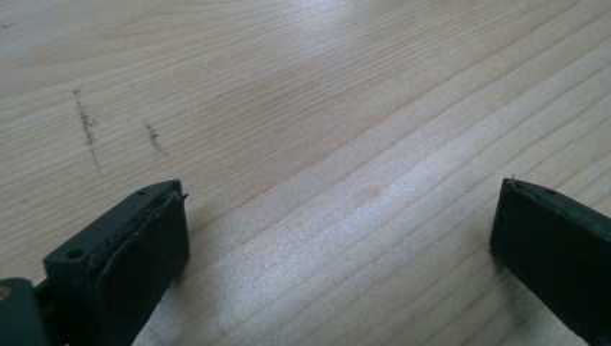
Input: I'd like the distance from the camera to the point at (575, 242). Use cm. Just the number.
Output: 6
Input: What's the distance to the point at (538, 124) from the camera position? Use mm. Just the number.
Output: 116
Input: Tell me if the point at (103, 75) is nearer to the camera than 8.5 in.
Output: Yes.
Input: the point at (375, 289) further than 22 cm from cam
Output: No.
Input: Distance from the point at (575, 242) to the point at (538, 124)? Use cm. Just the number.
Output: 7
